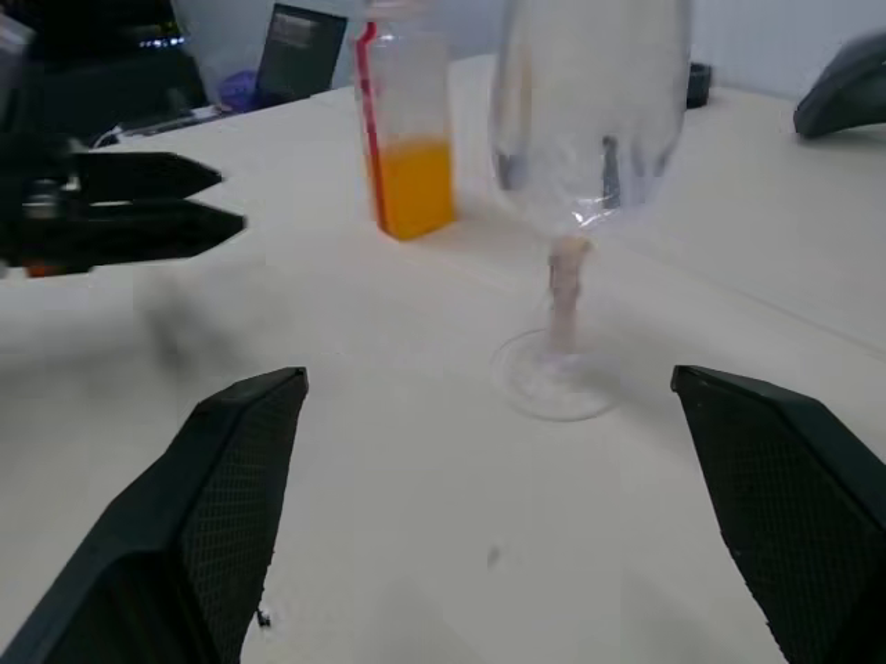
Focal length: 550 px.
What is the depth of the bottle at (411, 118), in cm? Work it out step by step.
Physical size ~ 5.7 cm
Endpoints: (363, 121), (449, 117)
Apparent size = sqrt((449 - 363)**2 + (121 - 117)**2) = 86 px
Depth = focal length * physical size / apparent size = 550 * 5.7 / 86 = 36.5 cm
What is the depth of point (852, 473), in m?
0.06
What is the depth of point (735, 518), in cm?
8.3
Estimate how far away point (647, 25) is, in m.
0.16
